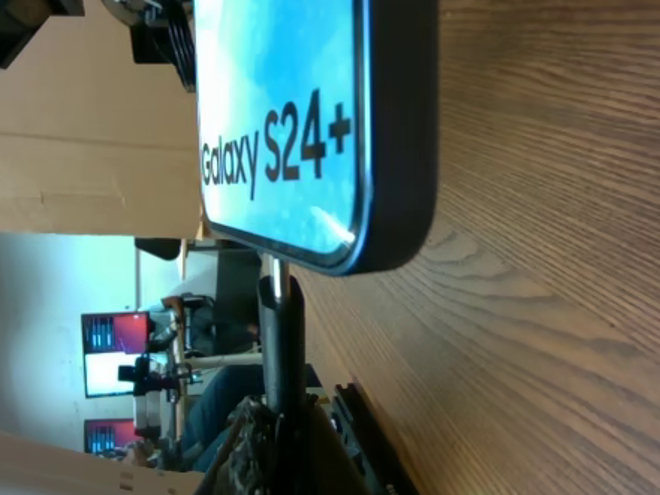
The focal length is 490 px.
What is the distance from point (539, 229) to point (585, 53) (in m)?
0.090

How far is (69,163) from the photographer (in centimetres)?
67.7

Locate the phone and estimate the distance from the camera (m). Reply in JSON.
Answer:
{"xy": [301, 117], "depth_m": 0.051}

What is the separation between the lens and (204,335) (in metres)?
3.207

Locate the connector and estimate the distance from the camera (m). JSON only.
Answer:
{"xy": [277, 319], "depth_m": 0.086}

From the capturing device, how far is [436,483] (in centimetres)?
35.4

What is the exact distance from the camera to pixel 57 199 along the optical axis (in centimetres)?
68.7

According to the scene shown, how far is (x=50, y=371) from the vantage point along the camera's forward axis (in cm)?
338.7

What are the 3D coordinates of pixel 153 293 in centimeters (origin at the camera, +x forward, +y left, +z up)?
(347.0, 129.1, -33.9)

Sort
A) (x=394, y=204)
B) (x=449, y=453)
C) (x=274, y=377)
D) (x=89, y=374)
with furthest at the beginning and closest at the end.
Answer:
(x=89, y=374), (x=449, y=453), (x=274, y=377), (x=394, y=204)

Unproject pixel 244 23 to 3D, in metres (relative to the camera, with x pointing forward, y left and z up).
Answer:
(0.067, 0.012, 0.031)

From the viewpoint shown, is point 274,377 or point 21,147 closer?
point 274,377

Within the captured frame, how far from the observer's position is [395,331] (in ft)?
1.353

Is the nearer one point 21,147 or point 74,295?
point 21,147

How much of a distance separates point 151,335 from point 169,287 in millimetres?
1263

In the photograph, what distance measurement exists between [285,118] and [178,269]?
3.575m

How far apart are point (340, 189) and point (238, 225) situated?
0.037 meters

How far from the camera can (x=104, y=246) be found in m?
3.316

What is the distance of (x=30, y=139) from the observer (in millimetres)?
648
